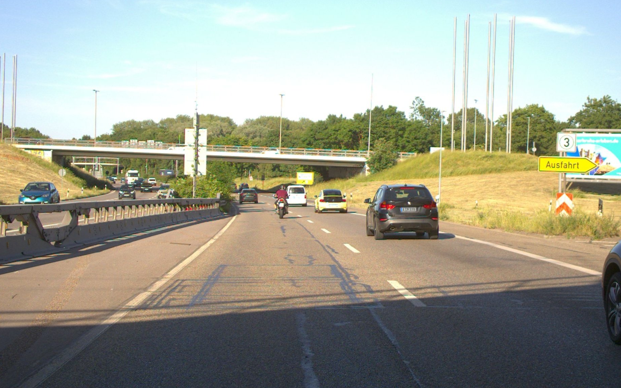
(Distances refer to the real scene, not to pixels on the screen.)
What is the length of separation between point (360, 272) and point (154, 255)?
550cm

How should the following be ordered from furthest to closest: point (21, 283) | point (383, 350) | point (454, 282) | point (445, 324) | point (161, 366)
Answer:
1. point (454, 282)
2. point (21, 283)
3. point (445, 324)
4. point (383, 350)
5. point (161, 366)

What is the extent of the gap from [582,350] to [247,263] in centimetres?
1219

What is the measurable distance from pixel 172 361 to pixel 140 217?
78.4 feet

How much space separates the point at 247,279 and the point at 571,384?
10077 millimetres

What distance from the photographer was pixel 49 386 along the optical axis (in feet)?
28.5

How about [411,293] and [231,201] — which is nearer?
[411,293]

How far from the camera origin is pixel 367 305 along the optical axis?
47.3 ft

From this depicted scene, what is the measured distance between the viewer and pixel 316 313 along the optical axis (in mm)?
13669

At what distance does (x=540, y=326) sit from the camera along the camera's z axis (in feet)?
41.0

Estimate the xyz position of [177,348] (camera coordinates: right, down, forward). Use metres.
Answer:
(-1.23, 1.42, 10.71)

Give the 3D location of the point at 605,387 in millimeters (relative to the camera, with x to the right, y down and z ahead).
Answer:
(2228, 1454, 8752)

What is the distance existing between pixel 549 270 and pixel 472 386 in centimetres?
1219

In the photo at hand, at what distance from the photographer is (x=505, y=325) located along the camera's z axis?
12532 millimetres

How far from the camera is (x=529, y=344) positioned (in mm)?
11057

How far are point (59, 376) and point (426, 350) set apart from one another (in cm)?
334

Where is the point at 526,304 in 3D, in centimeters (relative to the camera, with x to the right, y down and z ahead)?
(278, 140, 1487)

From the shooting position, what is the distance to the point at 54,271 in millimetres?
17901

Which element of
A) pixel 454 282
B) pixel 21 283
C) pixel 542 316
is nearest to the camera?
pixel 542 316

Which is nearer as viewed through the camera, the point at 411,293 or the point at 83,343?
the point at 83,343

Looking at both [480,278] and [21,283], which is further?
[480,278]

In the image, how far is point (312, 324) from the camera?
41.5ft

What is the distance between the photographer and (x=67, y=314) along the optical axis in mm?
12952
